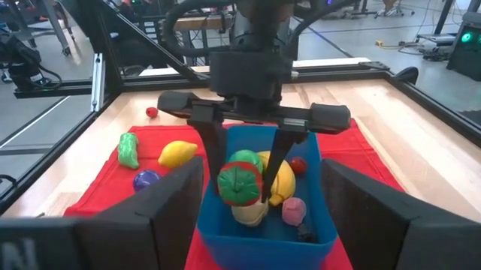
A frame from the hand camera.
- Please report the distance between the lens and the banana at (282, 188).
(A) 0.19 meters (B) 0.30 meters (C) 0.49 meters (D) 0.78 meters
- B
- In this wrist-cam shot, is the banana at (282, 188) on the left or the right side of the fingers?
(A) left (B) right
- B
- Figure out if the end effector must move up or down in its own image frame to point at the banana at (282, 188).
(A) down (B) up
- A
